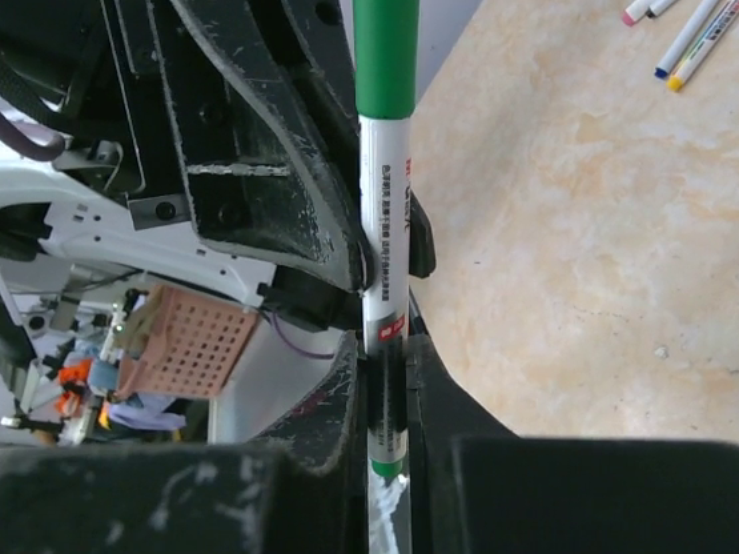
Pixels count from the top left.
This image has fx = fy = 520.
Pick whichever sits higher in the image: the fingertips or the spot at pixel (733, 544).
The fingertips.

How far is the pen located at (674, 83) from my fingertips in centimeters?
32.7 centimeters.

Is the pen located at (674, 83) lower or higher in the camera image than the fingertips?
Higher.

